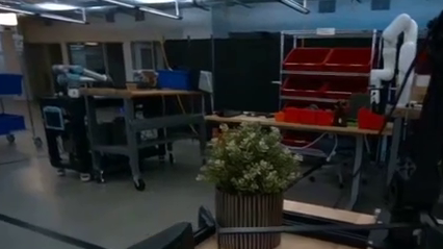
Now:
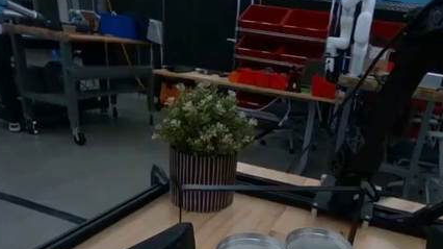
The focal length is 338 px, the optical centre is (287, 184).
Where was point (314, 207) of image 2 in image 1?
[369, 246]
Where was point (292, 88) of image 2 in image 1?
[338, 122]
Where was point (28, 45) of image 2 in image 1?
[99, 104]
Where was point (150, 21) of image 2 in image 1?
[201, 73]
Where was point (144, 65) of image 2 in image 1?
[196, 112]
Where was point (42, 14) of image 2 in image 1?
[111, 76]
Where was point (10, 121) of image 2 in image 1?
[82, 172]
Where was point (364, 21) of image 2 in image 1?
[408, 50]
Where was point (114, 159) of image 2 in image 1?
[171, 203]
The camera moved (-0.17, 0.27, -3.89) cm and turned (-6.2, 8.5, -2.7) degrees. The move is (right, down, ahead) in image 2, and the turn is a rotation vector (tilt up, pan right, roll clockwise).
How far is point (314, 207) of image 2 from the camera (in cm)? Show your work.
Match in image 1: (369, 246)
Lens distortion: small
With the camera's turn undone = (369, 246) rotated by (6.2, -8.5, 2.7) degrees = (315, 210)
Shift in y = 210 − 207 = 3 px, too small to triangulate
Estimated depth ≈ 71.9 cm
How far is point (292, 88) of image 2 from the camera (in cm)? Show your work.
Match in image 1: (338, 122)
Lens distortion: small
With the camera's turn undone = (338, 122) rotated by (6.2, -8.5, 2.7) degrees = (292, 86)
Shift in y = 86 − 88 = -2 px, too small to triangulate
Estimated depth ≈ 321.2 cm
